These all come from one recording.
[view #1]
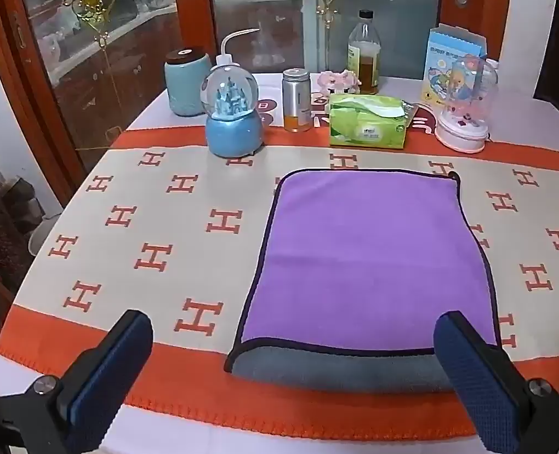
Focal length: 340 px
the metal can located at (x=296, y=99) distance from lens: 573 mm
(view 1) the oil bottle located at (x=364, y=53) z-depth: 646 mm
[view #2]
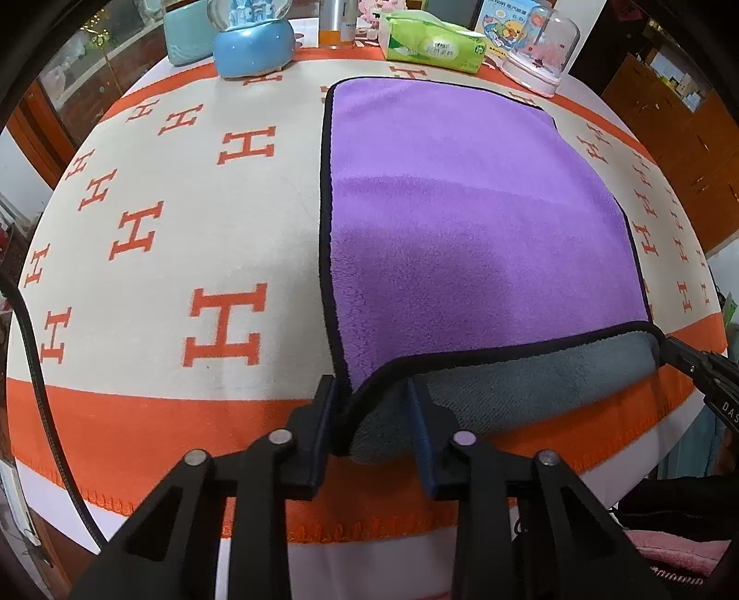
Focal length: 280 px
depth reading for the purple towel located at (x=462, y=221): 168 mm
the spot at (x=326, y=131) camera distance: 187 mm
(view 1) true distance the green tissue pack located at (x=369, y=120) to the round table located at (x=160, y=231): 374 mm
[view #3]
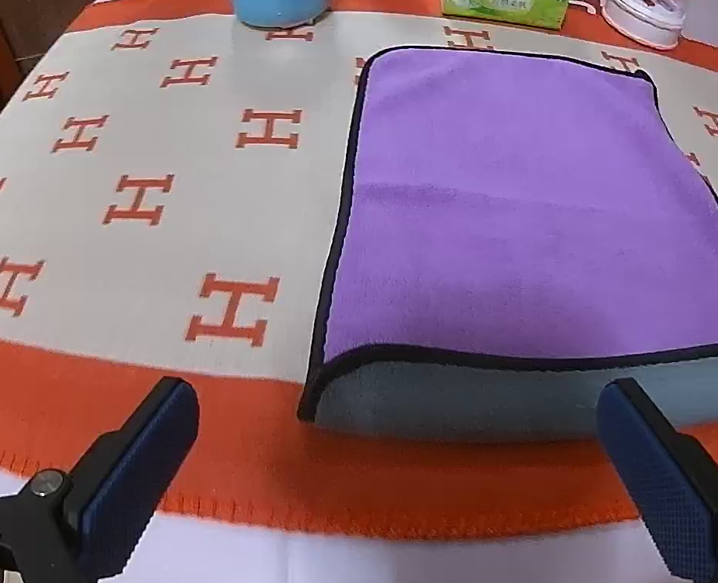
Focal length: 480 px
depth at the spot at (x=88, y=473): 77 mm
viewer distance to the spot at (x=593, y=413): 225 mm
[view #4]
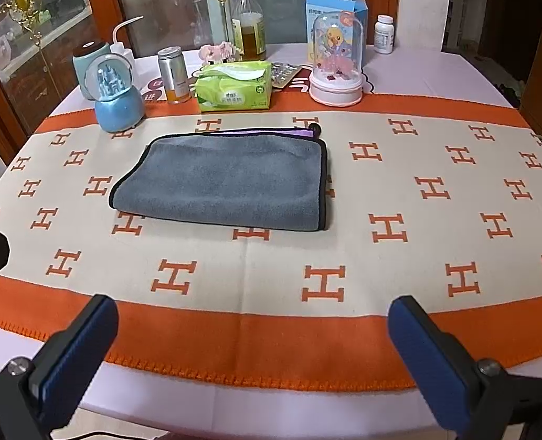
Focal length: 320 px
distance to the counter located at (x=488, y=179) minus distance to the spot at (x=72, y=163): -83 mm
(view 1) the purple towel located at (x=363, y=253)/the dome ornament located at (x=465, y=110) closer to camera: the purple towel
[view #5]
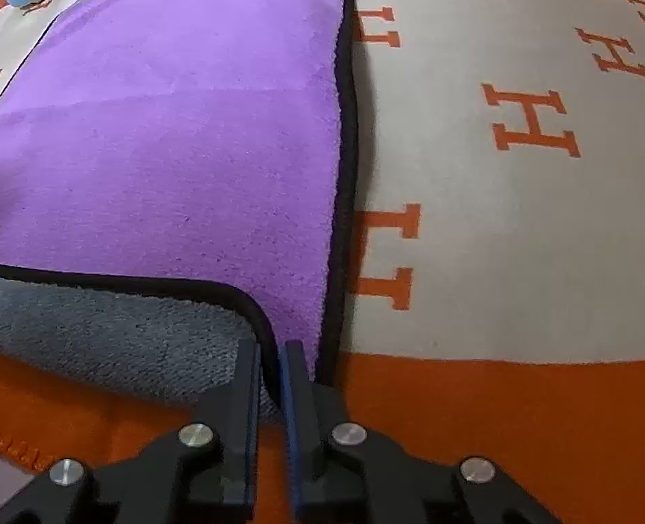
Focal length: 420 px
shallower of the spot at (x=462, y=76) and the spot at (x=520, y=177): the spot at (x=520, y=177)
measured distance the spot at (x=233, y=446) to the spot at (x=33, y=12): 500 mm
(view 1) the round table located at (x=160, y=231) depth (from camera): 462 mm
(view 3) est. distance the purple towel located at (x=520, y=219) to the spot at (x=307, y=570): 241 mm
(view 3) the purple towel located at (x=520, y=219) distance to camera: 294 mm
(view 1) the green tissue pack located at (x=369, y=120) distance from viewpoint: 530 mm
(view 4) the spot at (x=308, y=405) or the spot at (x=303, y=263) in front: the spot at (x=308, y=405)
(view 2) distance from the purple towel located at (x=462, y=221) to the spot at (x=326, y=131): 126 mm
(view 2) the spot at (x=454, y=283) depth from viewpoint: 153 mm
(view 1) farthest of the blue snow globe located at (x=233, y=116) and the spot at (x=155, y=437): the blue snow globe located at (x=233, y=116)
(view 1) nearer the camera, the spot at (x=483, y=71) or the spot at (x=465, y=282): the spot at (x=465, y=282)
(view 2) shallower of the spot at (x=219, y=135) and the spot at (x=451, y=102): the spot at (x=219, y=135)
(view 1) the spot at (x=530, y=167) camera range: 517 mm
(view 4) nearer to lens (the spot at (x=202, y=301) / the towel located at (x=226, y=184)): the spot at (x=202, y=301)
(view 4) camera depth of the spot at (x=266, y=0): 739 mm
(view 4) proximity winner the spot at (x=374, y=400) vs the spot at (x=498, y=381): the spot at (x=498, y=381)
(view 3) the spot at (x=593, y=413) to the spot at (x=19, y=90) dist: 584 mm
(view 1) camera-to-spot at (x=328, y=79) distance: 626 mm
